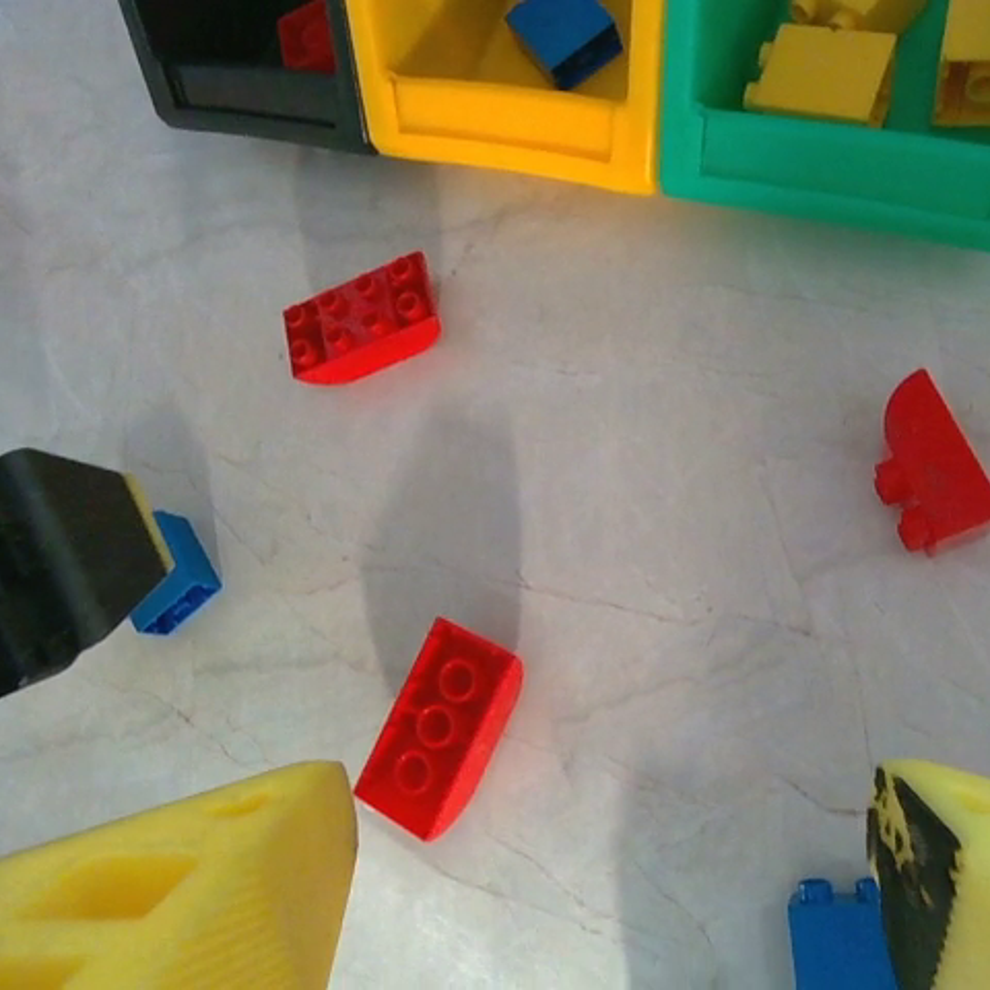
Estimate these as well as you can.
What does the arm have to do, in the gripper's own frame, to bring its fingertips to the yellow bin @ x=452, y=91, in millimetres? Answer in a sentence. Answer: Measured from the fingertips in the gripper's frame, the yellow bin @ x=452, y=91 lies 55 millimeters left, 76 millimeters up and 258 millimeters forward.
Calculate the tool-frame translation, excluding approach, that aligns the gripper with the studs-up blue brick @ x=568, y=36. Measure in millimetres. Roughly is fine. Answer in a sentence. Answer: Go 14 millimeters left and 96 millimeters up.
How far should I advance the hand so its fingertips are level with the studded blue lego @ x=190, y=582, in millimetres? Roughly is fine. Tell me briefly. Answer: Close to 196 millimeters.
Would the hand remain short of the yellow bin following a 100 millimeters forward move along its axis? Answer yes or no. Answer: yes
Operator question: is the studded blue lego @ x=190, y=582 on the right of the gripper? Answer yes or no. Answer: no
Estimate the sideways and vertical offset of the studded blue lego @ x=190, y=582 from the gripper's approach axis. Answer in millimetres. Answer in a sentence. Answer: It's 159 millimeters left and 94 millimeters down in the gripper's frame.
